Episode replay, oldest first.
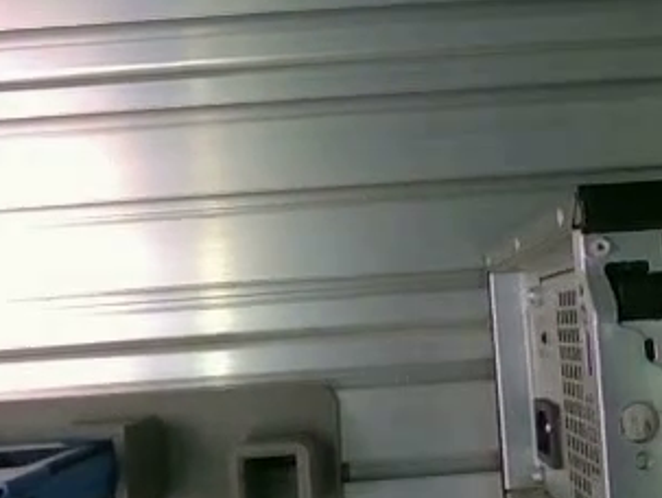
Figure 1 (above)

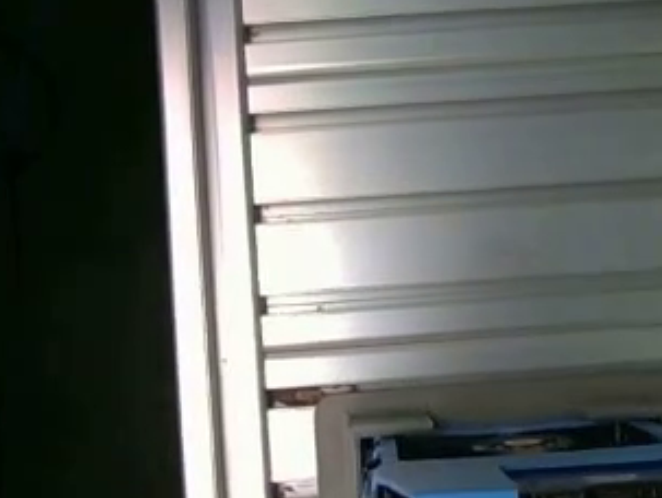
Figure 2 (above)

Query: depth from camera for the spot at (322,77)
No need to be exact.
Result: Approx. 381 mm.
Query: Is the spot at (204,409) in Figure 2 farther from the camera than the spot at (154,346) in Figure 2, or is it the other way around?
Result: The spot at (154,346) in Figure 2.
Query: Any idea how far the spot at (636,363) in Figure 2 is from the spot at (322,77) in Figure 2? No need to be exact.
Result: Approx. 184 mm.
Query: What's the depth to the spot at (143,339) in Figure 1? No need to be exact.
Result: Approx. 377 mm.
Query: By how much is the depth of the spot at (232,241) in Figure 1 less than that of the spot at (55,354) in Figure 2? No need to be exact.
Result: 826 mm.
